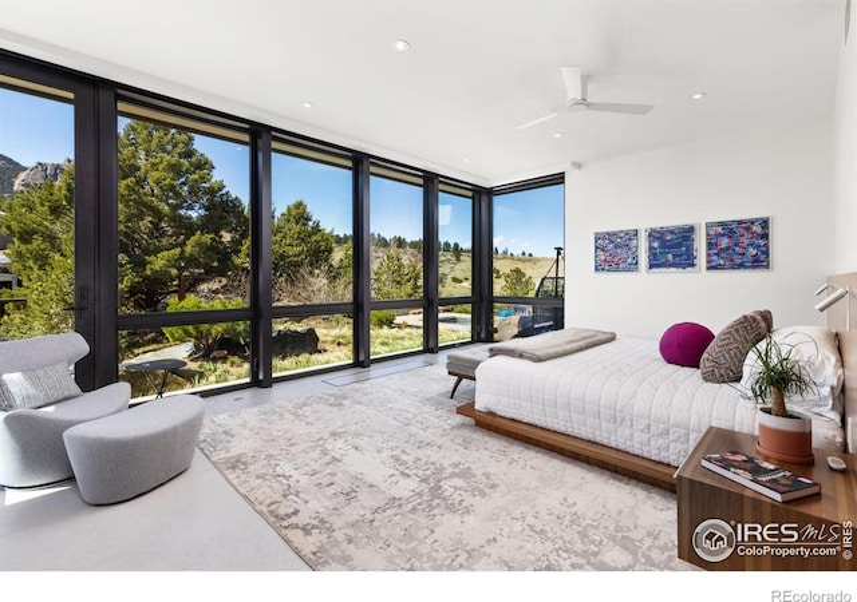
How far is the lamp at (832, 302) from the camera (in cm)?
154.9
